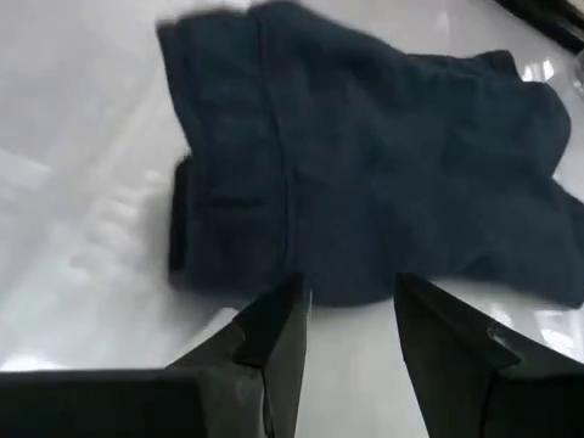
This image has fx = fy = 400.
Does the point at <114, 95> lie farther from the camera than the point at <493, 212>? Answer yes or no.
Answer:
No
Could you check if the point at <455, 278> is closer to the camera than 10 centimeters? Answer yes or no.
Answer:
No
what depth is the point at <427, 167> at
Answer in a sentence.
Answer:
From where the picture was taken, the point at <427, 167> is about 24.7 centimeters away.
